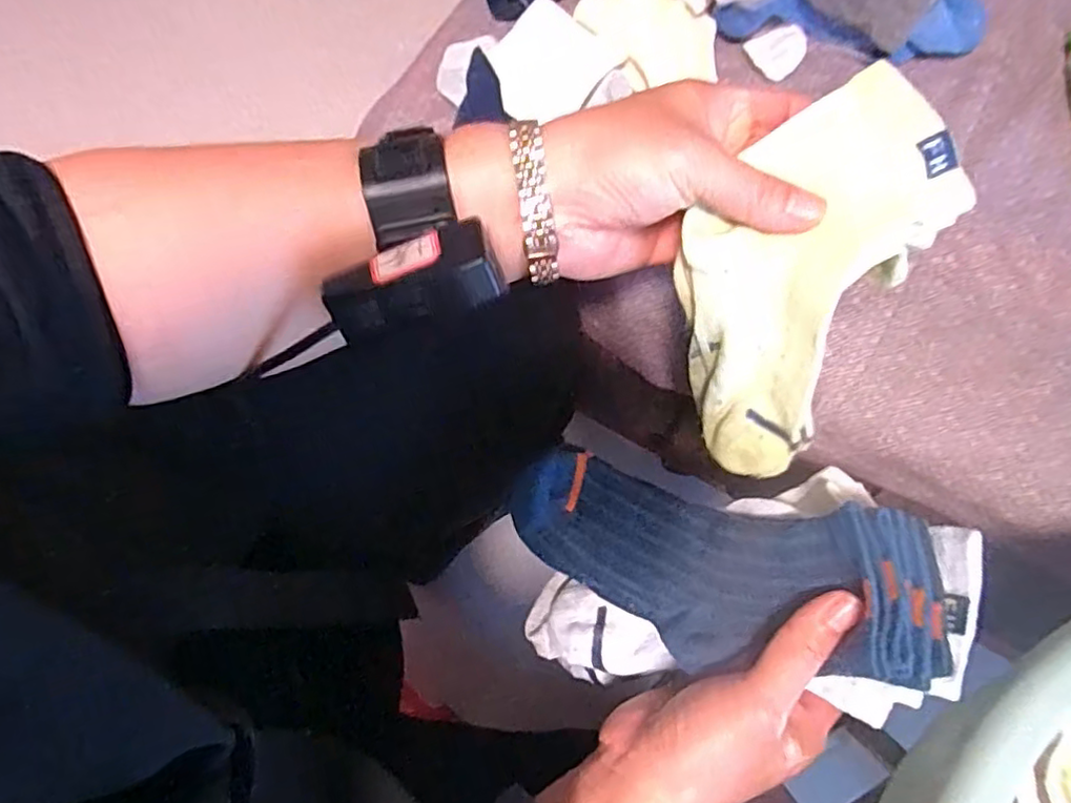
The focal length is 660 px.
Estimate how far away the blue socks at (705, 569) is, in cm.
31.4
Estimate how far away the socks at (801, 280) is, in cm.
30.0
